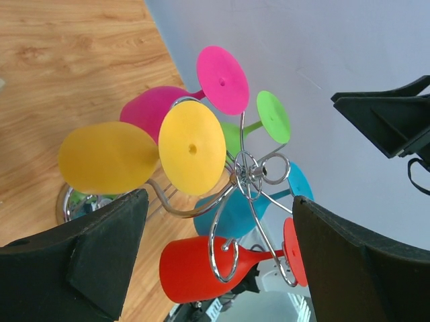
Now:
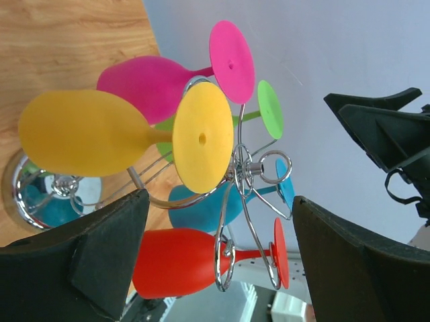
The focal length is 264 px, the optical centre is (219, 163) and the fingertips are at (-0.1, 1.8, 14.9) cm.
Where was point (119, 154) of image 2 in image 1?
[130, 171]
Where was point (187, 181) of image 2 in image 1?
[178, 186]
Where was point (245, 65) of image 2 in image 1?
[237, 80]
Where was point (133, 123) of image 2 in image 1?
[139, 144]
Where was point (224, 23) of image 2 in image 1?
[210, 48]
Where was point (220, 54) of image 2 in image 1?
[209, 74]
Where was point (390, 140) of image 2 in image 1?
[387, 125]
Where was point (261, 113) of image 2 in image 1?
[262, 121]
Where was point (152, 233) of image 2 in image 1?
[177, 242]
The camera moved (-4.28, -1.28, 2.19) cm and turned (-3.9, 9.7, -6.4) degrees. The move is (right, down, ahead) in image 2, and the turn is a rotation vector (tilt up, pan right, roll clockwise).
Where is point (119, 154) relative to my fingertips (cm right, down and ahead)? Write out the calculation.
In image 1: (130, 171)
Lens distortion: small
With the camera's turn undone = (130, 171) rotated by (3.9, -9.7, 6.4) degrees = (77, 140)
Shift in x = 77 - 119 = -42 px
Pixels from centre = 77 - 219 = -142 px
Depth = (focal length * move right - pixels from centre * move ahead) / shift = (264 * (-4.28) - (-142) * 2.19) / (-42) = (-1129.92 - (-310.98)) / (-42) = -818.94 / (-42) = 19.5 cm
Right of the camera = (x - centre x) * depth / focal length = (119 - 219) * 19.5 / 264 = -7.4 cm
Down from the camera = (y - centre y) * depth / focal length = (154 - 163) * 19.5 / 264 = -0.7 cm
Offset = (right, down, depth) - fingertips = (-7.4, -0.7, 19.5) - (-0.1, 1.8, 14.9) = (-7.3, -2.5, 4.6) cm
Would the fingertips close on that exact spot? no
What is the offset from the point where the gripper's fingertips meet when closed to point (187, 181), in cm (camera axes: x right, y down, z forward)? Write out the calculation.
In image 1: (178, 186)
Lens distortion: small
With the camera's turn undone = (178, 186) rotated by (3.9, -9.7, 6.4) degrees = (129, 161)
Shift in x = 129 - 187 = -58 px
Pixels from centre = 129 - 219 = -90 px
Depth = (focal length * move right - pixels from centre * move ahead) / shift = (264 * (-4.28) - (-90) * 2.19) / (-58) = (-1129.92 - (-197.1)) / (-58) = -932.82 / (-58) = 16.1 cm
Right of the camera = (x - centre x) * depth / focal length = (187 - 219) * 16.1 / 264 = -2.0 cm
Down from the camera = (y - centre y) * depth / focal length = (181 - 163) * 16.1 / 264 = 1.1 cm
Offset = (right, down, depth) - fingertips = (-2.0, 1.1, 16.1) - (-0.1, 1.8, 14.9) = (-1.9, -0.7, 1.2) cm
Would the fingertips close on that exact spot? maybe
